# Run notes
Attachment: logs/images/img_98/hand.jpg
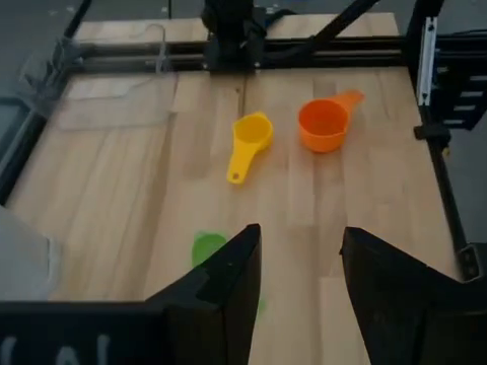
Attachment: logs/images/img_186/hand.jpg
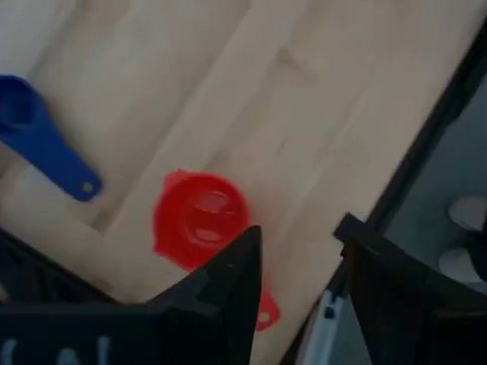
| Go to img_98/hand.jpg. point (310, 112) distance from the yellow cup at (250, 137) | 5 inches |
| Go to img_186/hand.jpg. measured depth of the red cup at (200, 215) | 12 inches |
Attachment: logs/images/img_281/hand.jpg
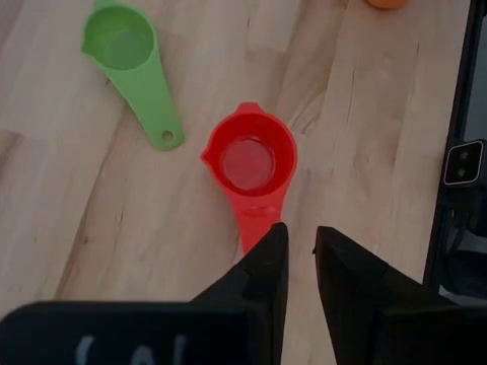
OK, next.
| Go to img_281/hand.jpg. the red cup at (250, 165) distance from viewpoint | 13 inches |
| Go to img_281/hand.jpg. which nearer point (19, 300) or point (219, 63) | Point (19, 300) |
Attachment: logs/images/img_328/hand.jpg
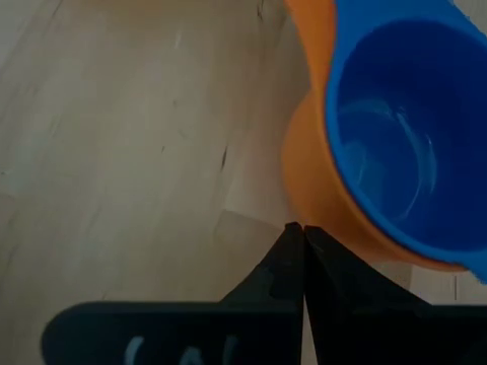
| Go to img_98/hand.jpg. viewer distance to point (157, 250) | 20 inches |
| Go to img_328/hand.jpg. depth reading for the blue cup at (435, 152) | 5 inches |
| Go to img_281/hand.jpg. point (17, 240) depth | 12 inches |
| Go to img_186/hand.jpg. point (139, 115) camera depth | 12 inches |
